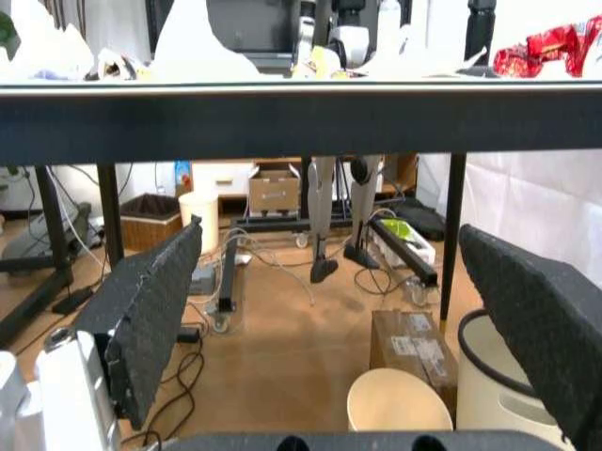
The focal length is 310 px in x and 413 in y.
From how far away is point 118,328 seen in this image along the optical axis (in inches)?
2.76

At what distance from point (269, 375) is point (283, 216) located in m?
1.162

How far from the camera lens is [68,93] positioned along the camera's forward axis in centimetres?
22.1

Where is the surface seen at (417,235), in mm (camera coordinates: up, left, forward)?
(-34, -767, 1971)

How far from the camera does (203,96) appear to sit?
0.762 feet

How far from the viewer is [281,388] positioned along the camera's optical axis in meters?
1.089

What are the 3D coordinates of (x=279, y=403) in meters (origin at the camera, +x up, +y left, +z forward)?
(-0.448, 0.064, 1.038)

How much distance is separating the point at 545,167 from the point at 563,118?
4.777ft

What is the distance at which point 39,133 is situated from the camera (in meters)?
0.234

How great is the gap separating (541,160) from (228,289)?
150.9 centimetres

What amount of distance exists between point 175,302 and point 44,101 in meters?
0.212

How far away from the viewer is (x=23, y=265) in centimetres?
162.7

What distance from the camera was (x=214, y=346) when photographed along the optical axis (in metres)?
1.267

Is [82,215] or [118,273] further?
[82,215]

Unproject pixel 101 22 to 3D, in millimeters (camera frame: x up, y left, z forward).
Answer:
(1159, 1479, 2255)

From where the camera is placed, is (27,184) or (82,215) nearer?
(82,215)

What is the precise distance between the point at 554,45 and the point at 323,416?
919 millimetres

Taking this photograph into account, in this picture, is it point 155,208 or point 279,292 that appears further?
point 155,208

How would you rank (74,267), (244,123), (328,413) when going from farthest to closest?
(74,267), (328,413), (244,123)

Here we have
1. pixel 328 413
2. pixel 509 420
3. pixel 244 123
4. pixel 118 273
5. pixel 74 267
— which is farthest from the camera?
pixel 74 267

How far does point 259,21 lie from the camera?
7.383 feet

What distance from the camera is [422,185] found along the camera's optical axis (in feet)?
7.997

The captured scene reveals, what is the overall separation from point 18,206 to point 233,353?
2.384 m
